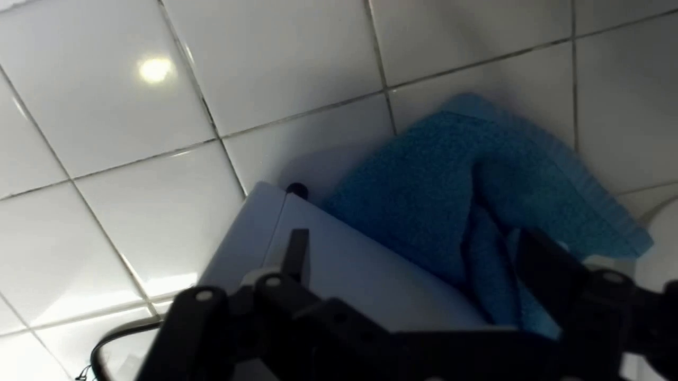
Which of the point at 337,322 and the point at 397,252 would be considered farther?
the point at 397,252

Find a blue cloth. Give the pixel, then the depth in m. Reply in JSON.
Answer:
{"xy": [418, 196], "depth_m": 0.247}

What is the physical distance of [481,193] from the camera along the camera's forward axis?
25.3cm

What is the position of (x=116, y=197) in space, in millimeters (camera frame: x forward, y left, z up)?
(277, 160, -3)

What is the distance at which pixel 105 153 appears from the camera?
262 mm

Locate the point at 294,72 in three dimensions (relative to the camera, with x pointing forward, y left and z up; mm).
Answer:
(237, 29, 74)

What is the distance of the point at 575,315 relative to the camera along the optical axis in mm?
92

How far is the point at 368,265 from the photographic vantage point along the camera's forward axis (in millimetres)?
226

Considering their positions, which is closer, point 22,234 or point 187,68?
point 187,68

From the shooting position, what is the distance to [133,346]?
34.2cm

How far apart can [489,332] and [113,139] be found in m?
0.258

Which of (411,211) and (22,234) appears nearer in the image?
(411,211)

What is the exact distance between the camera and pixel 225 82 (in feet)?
0.788

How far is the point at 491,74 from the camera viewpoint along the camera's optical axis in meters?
0.237

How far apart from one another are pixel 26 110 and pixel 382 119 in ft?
0.750

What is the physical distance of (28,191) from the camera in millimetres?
276

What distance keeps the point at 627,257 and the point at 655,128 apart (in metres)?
0.087

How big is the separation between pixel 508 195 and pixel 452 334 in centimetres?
17.9
